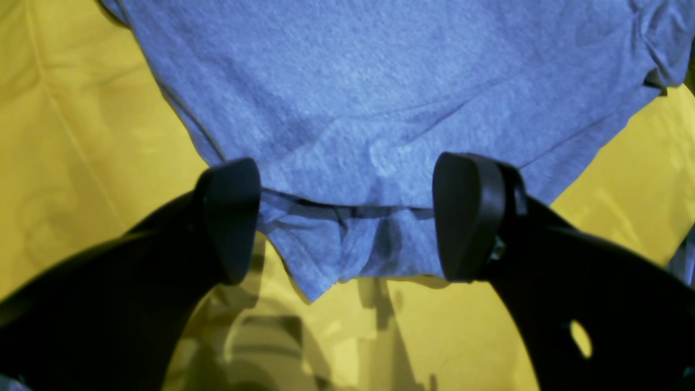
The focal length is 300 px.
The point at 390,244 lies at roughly 19.9 centimeters from the camera.
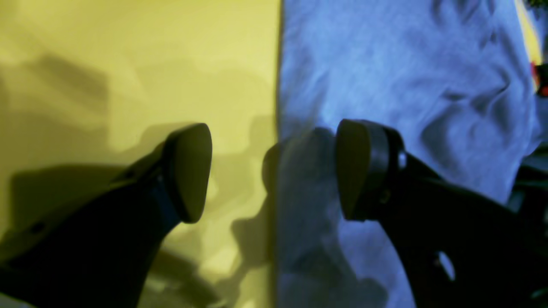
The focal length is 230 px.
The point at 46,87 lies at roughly 8.3 centimeters from the camera.
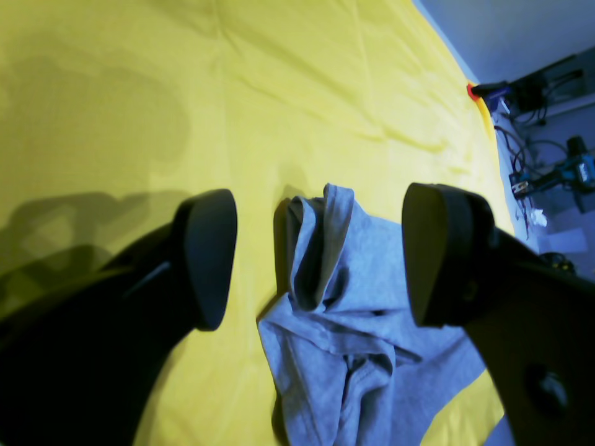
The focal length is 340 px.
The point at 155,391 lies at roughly 15.8 centimeters from the camera.
